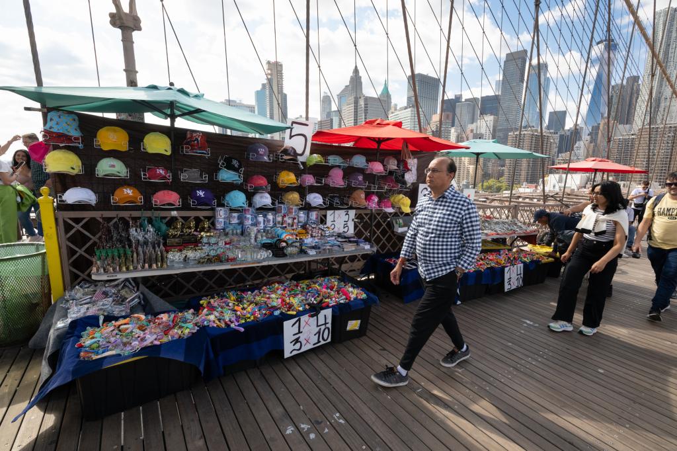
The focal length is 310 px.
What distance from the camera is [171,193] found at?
412cm

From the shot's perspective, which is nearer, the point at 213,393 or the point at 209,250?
the point at 213,393

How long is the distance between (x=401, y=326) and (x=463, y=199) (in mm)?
2341

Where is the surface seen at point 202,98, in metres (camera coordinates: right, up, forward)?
(-1.72, 1.61, 3.88)

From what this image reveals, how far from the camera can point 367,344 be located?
153 inches

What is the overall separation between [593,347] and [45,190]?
22.3 ft

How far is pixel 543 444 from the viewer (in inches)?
98.4

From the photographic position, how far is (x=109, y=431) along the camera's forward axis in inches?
95.2

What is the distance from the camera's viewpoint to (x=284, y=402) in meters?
2.83

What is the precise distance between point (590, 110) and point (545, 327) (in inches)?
562

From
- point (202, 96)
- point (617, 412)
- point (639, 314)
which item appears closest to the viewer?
point (617, 412)

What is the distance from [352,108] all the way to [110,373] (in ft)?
28.8

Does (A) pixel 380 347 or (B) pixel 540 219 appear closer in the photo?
(A) pixel 380 347

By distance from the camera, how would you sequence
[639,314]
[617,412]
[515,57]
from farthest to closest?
1. [515,57]
2. [639,314]
3. [617,412]

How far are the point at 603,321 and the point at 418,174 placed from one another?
4.22 m

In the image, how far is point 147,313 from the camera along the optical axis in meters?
3.55

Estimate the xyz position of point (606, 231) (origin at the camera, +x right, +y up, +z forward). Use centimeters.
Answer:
(332, -8, 380)

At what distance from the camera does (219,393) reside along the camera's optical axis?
2912mm

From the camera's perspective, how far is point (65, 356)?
8.18 feet

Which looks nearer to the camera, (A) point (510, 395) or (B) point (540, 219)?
(A) point (510, 395)

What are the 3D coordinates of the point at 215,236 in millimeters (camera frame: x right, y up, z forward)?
(-1654, -146, 4117)

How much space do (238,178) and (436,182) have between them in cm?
297

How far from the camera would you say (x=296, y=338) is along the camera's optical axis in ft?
11.4
